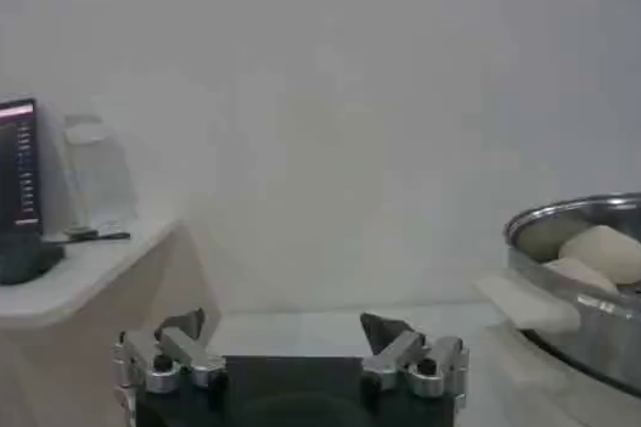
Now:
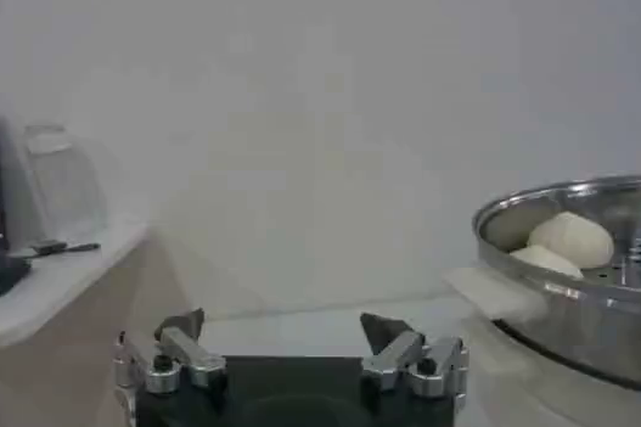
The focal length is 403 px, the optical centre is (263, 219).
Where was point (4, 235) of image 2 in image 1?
[40, 220]
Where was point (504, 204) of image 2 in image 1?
[537, 214]
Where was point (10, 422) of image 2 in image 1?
[35, 400]
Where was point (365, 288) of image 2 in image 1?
[387, 291]
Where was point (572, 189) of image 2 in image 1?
[610, 202]
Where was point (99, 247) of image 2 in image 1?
[129, 236]
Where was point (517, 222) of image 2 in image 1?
[551, 232]
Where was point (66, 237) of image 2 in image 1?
[98, 225]
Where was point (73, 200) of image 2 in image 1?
[106, 189]
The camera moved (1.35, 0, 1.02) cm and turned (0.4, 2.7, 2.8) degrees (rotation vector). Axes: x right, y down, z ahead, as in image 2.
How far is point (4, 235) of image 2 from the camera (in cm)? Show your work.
Same point in image 1: (40, 220)
Lens distortion: small
Without the rotation = (40, 220) rotated by (-0.4, -2.7, -2.8) degrees = (15, 235)
Shift in x = 15 - 4 = 11 px
Pixels from centre = 15 - 263 = -248 px
Depth = (focal length · move right - pixels from centre · move ahead) / shift = (403 · 1.35 - (-248) · 1.02) / 11 = (544.05 - (-252.96)) / 11 = 797.01 / 11 = 72.5 cm
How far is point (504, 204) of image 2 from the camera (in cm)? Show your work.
Same point in image 1: (537, 214)
Lens distortion: small
Without the rotation = (537, 214) rotated by (-0.4, -2.7, -2.8) degrees = (510, 204)
Shift in x = 510 - 504 = 6 px, too small to triangulate
Estimated depth ≈ 45.0 cm
